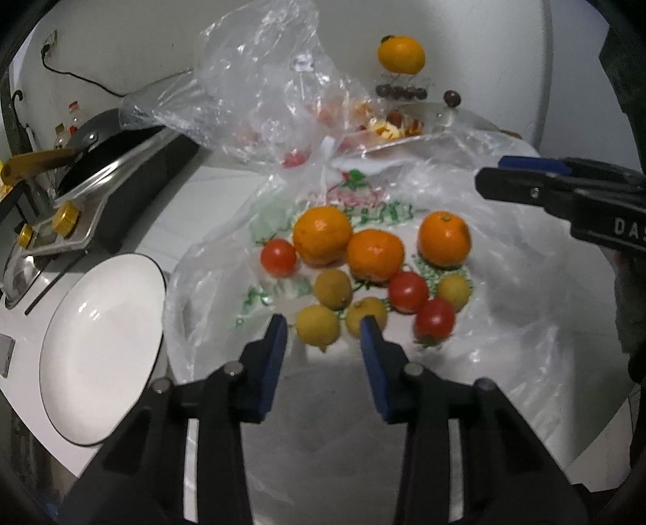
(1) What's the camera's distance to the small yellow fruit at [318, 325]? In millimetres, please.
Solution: 136 millimetres.
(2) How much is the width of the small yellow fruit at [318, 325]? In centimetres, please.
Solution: 2.7 centimetres.
